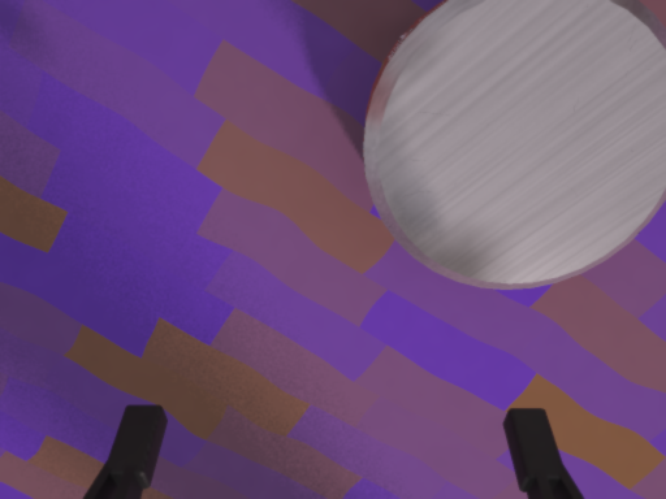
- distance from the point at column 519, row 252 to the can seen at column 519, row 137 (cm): 3.3
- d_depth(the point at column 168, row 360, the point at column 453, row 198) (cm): 7.1
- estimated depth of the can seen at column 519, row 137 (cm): 13.6
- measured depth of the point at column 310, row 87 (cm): 16.9
